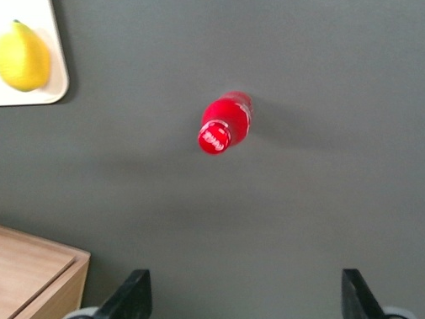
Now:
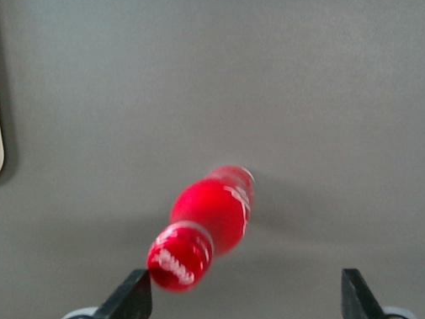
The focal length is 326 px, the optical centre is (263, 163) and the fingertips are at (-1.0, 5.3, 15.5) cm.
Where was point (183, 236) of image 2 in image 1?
[217, 126]
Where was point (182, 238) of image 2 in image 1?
[216, 127]
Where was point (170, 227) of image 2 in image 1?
[207, 123]
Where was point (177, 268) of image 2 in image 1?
[215, 141]
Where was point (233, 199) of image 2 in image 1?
[241, 111]
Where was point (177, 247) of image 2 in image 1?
[214, 131]
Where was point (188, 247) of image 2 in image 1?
[220, 130]
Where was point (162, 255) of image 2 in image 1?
[206, 134]
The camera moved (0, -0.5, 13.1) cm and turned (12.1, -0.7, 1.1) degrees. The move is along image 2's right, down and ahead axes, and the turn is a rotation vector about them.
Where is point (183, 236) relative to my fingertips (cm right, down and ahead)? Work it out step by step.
Same point in image 1: (217, 126)
Lens distortion: small
With the camera's turn undone = (217, 126) rotated by (-12.1, 0.7, -1.1) degrees = (221, 196)
Disparity in y = 196 - 236 = -40 px
Pixels from centre = 196 - 163 = 33 px
Depth = (focal length * move down - pixels from centre * move ahead) / disparity = (326 * (-0.5) - 33 * 13.1) / (-40) = (-163 - 432.3) / (-40) = -595.3 / (-40) = 14.9 cm
Right of the camera = (x - centre x) * depth / focal length = (183 - 263) * 14.9 / 326 = -3.7 cm
Down from the camera = (y - centre y) * depth / focal length = (236 - 163) * 14.9 / 326 = 3.3 cm
Offset = (right, down, depth) - fingertips = (-3.7, 3.3, 14.9) - (-1.0, 5.3, 15.5) = (-2.7, -2.0, -0.6) cm
Between the fingers? no
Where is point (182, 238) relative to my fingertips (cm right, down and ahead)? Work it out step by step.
Same point in image 1: (216, 127)
Lens distortion: small
With the camera's turn undone = (216, 127) rotated by (-12.1, 0.7, -1.1) degrees = (220, 197)
Disparity in y = 197 - 238 = -41 px
Pixels from centre = 197 - 163 = 34 px
Depth = (focal length * move down - pixels from centre * move ahead) / disparity = (326 * (-0.5) - 34 * 13.1) / (-41) = (-163 - 445.4) / (-41) = -608.4 / (-41) = 14.8 cm
Right of the camera = (x - centre x) * depth / focal length = (182 - 263) * 14.8 / 326 = -3.7 cm
Down from the camera = (y - centre y) * depth / focal length = (238 - 163) * 14.8 / 326 = 3.4 cm
Offset = (right, down, depth) - fingertips = (-3.7, 3.4, 14.8) - (-1.0, 5.3, 15.5) = (-2.7, -1.9, -0.7) cm
Between the fingers? no
